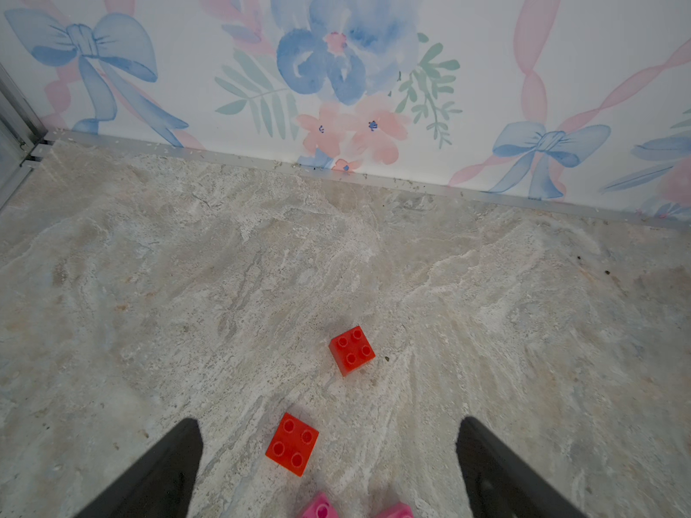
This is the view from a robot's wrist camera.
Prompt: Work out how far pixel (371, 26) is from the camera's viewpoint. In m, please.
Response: Roughly 0.297 meters.

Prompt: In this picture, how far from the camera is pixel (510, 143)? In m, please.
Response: Looks like 0.402 meters.

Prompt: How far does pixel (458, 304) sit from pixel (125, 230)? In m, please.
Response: ~0.377 meters

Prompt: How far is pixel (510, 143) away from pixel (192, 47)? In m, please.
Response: ~0.402 meters

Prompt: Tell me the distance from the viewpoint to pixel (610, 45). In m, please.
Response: 0.316 meters.

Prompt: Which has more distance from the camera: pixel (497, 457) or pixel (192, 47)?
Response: Pixel (192, 47) is deeper.

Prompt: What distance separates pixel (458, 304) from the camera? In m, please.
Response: Around 0.335 meters.

